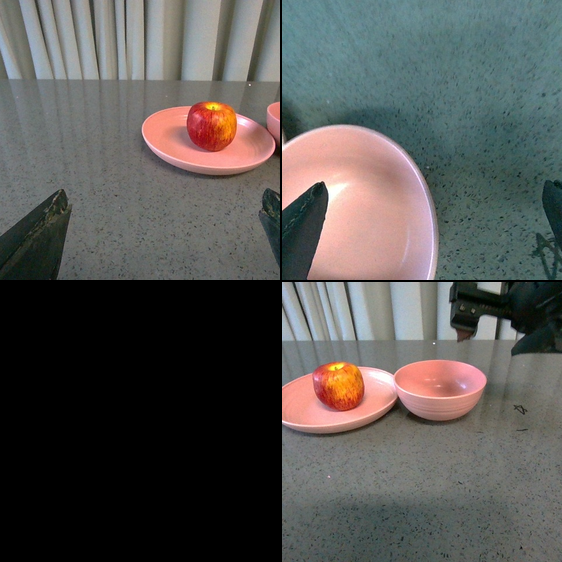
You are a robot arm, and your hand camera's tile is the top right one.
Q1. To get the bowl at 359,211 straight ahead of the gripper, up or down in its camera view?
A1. down

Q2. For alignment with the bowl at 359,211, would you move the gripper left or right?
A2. left

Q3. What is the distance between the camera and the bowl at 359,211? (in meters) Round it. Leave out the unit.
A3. 0.21

